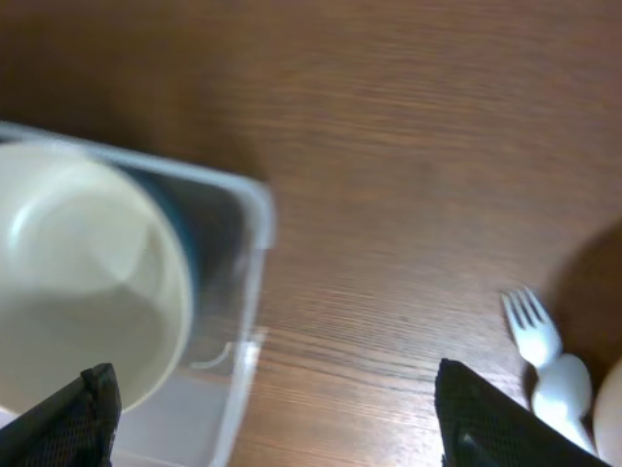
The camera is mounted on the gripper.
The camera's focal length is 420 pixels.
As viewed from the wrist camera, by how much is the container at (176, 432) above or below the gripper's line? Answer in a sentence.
Relative to where the jaws point in the wrist view, the container is 0.226 m down.
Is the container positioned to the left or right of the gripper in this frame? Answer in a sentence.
In the photo, the container is found to the left of the gripper.
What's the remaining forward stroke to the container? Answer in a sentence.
Along the gripper's pointing direction, the container lies ahead of the fingertips by 0.176 m.
